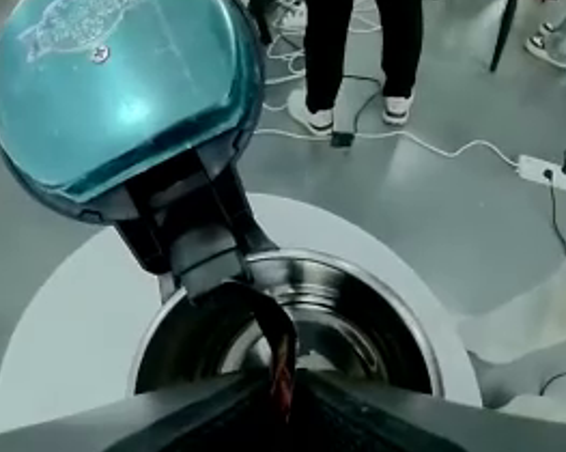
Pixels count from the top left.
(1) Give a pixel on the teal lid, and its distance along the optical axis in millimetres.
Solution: (121, 87), 131 millimetres
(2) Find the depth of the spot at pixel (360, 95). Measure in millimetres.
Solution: 1261
